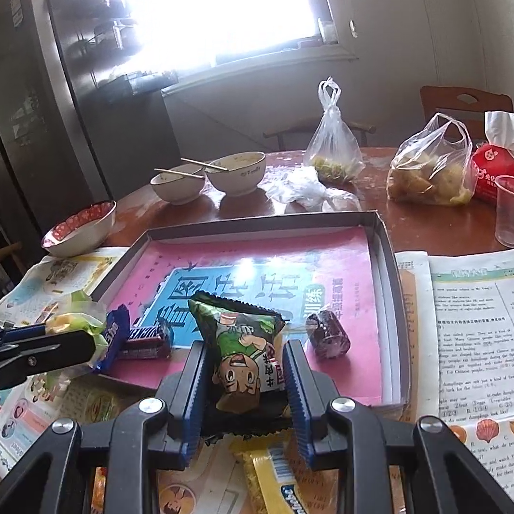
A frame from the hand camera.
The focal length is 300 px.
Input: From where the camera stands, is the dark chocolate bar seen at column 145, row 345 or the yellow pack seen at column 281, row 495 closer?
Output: The yellow pack.
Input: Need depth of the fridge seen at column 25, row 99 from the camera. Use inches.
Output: 27 inches.
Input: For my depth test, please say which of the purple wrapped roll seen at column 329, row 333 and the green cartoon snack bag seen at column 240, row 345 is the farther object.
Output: The purple wrapped roll.
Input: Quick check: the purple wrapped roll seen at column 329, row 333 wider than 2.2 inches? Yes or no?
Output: No.
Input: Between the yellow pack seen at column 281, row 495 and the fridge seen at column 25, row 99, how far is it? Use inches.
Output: 48 inches.
